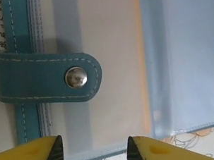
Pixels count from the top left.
Question: Tell me if the orange card at column 109, row 55 is beyond 9.5 inches from the camera.
Answer: No

Question: From the camera, how far is the point at column 17, row 115, in inches?
Answer: It's 5.1 inches away.

Question: Which of the two, the open holder at column 124, row 55 or the point at column 43, row 91, is further from the camera?
Answer: The open holder at column 124, row 55 is the more distant one.

Question: Length of the straight line joining the open holder at column 124, row 55 and the orange card at column 109, row 55, in inches?
Answer: Best guess: 0.3 inches.

Question: Find the distance between the point at column 12, row 85 and the point at column 39, row 10. Report lengths in inches.
Answer: Roughly 1.5 inches in a straight line.

Question: The point at column 17, row 115 and the point at column 80, row 0: distance, in inches?
Answer: Close to 2.5 inches.

Question: How far does the point at column 172, row 156 lie from the point of view of this shot, in inches?
Answer: Approximately 3.0 inches.

Question: The point at column 200, row 7: how much farther than the point at column 39, row 10, in inches?
Answer: 1.6 inches.

